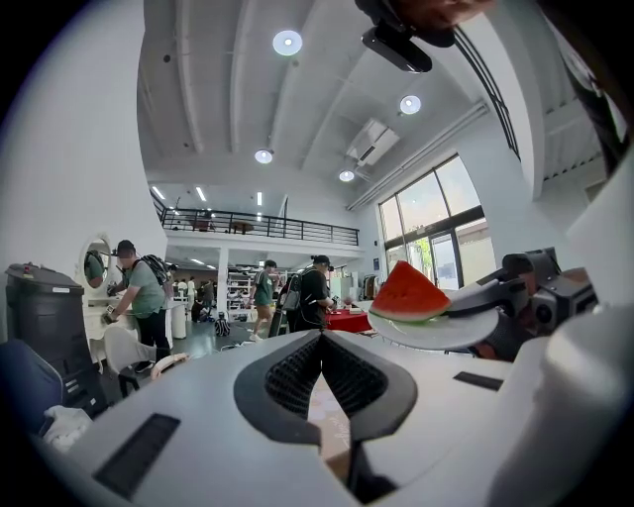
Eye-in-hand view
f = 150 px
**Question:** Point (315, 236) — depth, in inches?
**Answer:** Looks like 223 inches.

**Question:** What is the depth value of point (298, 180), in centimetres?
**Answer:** Somewhere near 586 centimetres.

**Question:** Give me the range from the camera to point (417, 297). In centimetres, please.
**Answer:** 14 centimetres.

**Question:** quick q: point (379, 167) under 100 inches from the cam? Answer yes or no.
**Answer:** No

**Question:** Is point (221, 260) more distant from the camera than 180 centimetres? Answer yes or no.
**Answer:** Yes

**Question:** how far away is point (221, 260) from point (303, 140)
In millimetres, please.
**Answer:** 4887 millimetres

